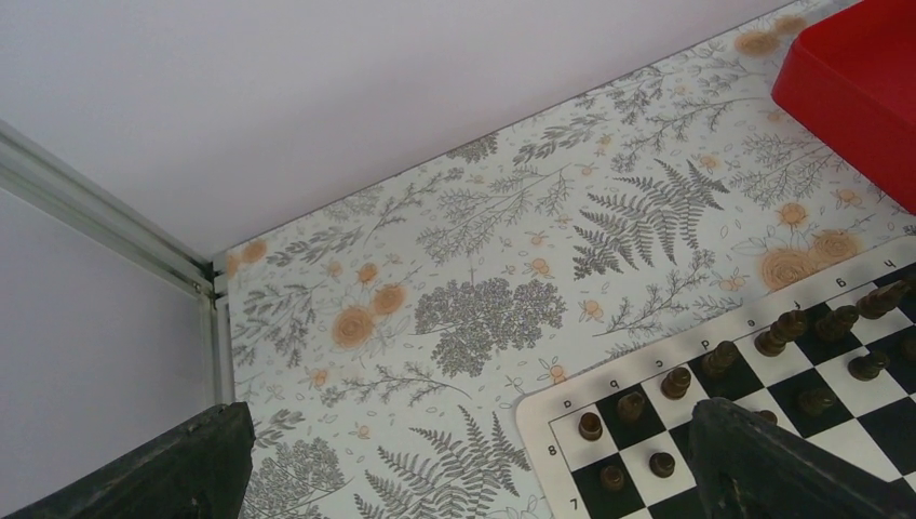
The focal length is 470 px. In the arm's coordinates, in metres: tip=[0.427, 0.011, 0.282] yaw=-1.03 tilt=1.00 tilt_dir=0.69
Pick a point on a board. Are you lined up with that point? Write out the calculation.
Board: at (860, 429)
Spot straight below the gripper: (556, 506)
Gap right in the picture ≈ 0.200 m
Gap up in the picture ≈ 0.041 m
Picture right, in the arm's axes = (cos(yaw), sin(yaw)) = (cos(-1.03), sin(-1.03)) = (0.515, -0.857)
Picture up, in the arm's axes = (-sin(yaw), cos(yaw)) = (0.857, 0.515)
Move = gap right × picture right + gap up × picture up = 0.200 × (0.515, -0.857) + 0.041 × (0.857, 0.515) = (0.138, -0.150) m
Goal = tip + move = (0.427, 0.011) + (0.138, -0.150) = (0.565, -0.139) m
Length of the move = √(0.138² + (-0.150)²) = 0.204 m
Lined up (within 0.02 m)? 0.204 ≥ 0.02, so no
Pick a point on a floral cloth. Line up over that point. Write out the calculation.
Floral cloth: at (650, 204)
Spot straight below the gripper: (556, 506)
Gap right in the picture ≈ 0.108 m
Gap up in the picture ≈ 0.236 m
Picture right, in the arm's axes = (cos(yaw), sin(yaw)) = (cos(-1.03), sin(-1.03)) = (0.515, -0.857)
Picture up, in the arm's axes = (-sin(yaw), cos(yaw)) = (0.857, 0.515)
Move = gap right × picture right + gap up × picture up = 0.108 × (0.515, -0.857) + 0.236 × (0.857, 0.515) = (0.258, 0.029) m
Goal = tip + move = (0.427, 0.011) + (0.258, 0.029) = (0.685, 0.040) m
Length of the move = √(0.258² + 0.029²) = 0.260 m
Lined up already (within 0.02 m)? 0.260 ≥ 0.02, so no
